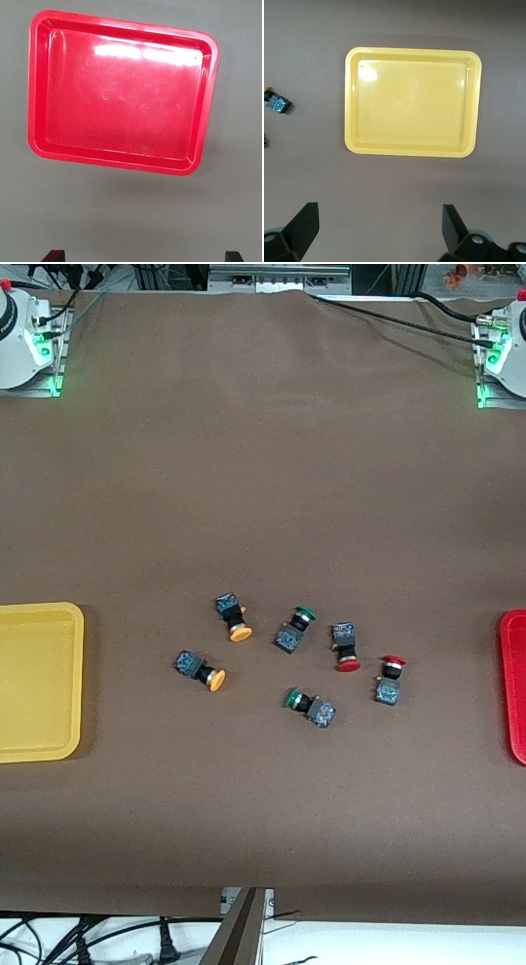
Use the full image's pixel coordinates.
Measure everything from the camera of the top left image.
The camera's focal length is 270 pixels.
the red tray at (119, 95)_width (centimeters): 33.3
